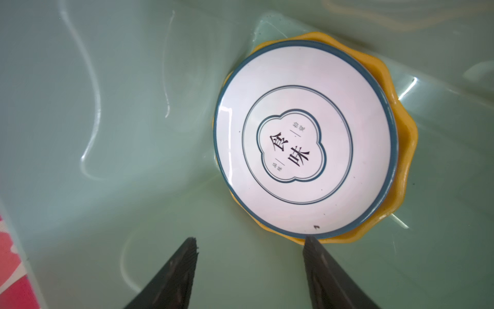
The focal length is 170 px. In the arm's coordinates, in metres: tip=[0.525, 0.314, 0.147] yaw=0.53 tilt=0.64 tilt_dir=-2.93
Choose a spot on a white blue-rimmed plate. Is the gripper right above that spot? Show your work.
White blue-rimmed plate: pixel (305, 142)
Spot straight below the gripper: (306, 176)
Gap right in the picture: about -0.004 m
Gap up in the picture: about 0.033 m
Picture right, in the arm's axes = (cos(yaw), sin(yaw)) = (cos(0.53), sin(0.53)) = (0.863, 0.506)
Picture up, in the arm's axes = (-sin(yaw), cos(yaw)) = (-0.506, 0.863)
Move = gap right * picture right + gap up * picture up = -0.004 * (0.863, 0.506) + 0.033 * (-0.506, 0.863) = (-0.020, 0.026) m
Target = tip + move = (0.525, 0.314) + (-0.020, 0.026) = (0.505, 0.340) m
Length of the move = sqrt((-0.020)^2 + 0.026^2) = 0.033 m
Lined up (within 0.02 m)? 0.033 >= 0.02, so no
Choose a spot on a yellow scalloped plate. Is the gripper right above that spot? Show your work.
Yellow scalloped plate: pixel (400, 150)
Spot straight below the gripper: (306, 176)
Gap right in the picture: about 0.066 m
Gap up in the picture: about 0.038 m
Picture right, in the arm's axes = (cos(yaw), sin(yaw)) = (cos(0.53), sin(0.53)) = (0.863, 0.506)
Picture up, in the arm's axes = (-sin(yaw), cos(yaw)) = (-0.506, 0.863)
Move = gap right * picture right + gap up * picture up = 0.066 * (0.863, 0.506) + 0.038 * (-0.506, 0.863) = (0.038, 0.066) m
Target = tip + move = (0.525, 0.314) + (0.038, 0.066) = (0.563, 0.380) m
Length of the move = sqrt(0.038^2 + 0.066^2) = 0.076 m
Lined up (within 0.02 m)? 0.076 >= 0.02, so no
